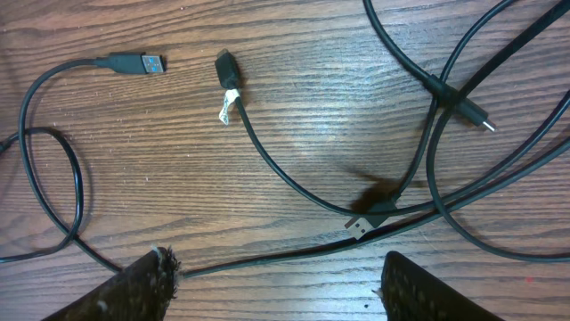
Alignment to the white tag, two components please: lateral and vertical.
30 millimetres to the left / 35 millimetres up
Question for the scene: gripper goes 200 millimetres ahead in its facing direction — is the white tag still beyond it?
no
